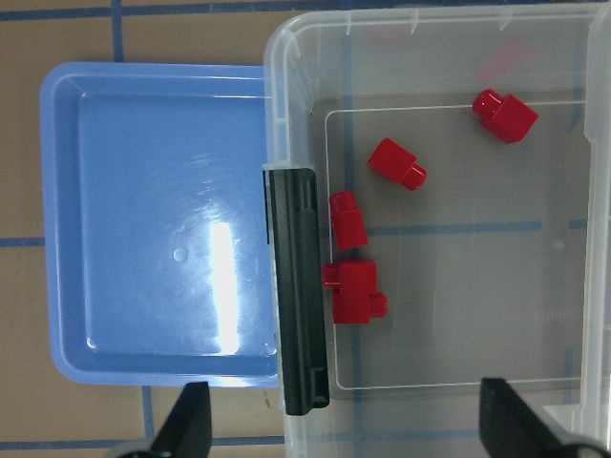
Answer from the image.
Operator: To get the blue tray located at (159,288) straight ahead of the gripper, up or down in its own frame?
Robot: Go down.
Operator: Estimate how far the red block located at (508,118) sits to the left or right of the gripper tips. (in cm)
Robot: It's 18.3 cm to the right.
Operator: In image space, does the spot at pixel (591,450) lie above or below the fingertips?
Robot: In the image, the spot at pixel (591,450) is below the fingertips.
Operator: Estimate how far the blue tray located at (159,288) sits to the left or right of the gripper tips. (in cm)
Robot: It's 17.8 cm to the left.
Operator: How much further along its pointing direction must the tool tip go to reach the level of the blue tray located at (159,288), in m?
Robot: About 0.325 m.
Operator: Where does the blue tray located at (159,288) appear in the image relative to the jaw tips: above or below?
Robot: The blue tray located at (159,288) appears above the jaw tips in the image.
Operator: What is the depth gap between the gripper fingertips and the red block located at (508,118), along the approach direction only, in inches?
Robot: 11.7 in in the pointing direction.
